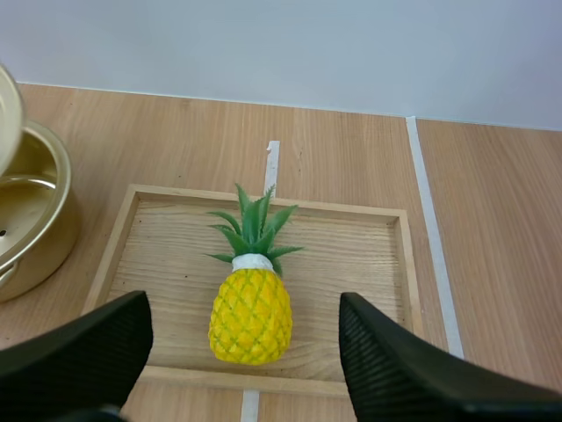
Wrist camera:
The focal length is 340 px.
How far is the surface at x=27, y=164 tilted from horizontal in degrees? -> roughly 76°
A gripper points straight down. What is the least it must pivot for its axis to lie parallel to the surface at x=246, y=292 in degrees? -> roughly 76°
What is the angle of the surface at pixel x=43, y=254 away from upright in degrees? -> roughly 14°
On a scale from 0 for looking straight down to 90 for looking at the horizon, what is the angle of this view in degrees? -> roughly 32°
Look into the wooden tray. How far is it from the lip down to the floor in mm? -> roughly 15 millimeters
